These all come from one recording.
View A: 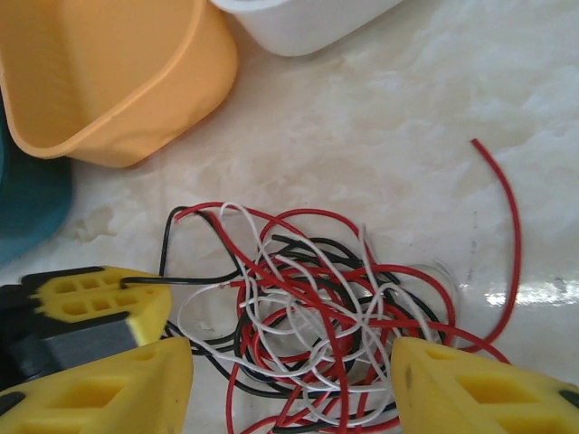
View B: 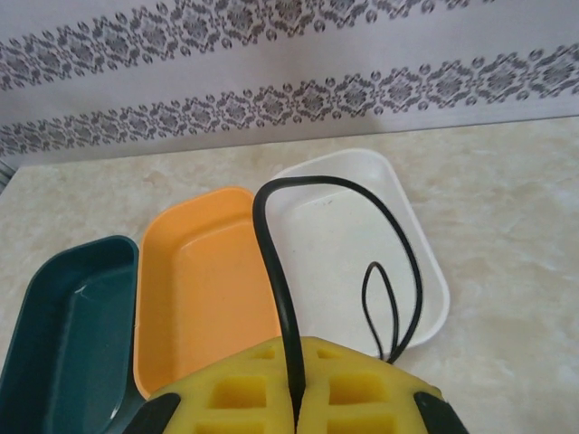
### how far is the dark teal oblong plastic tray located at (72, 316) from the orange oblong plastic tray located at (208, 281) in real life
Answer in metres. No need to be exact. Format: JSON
{"answer_m": 0.21}

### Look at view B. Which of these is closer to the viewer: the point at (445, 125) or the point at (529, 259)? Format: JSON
{"answer": "point at (529, 259)"}

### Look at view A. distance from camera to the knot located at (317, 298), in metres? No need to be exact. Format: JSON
{"answer_m": 0.20}

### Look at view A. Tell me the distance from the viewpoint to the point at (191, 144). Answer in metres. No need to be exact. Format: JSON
{"answer_m": 0.26}

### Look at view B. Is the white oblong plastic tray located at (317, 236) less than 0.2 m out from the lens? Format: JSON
{"answer": false}

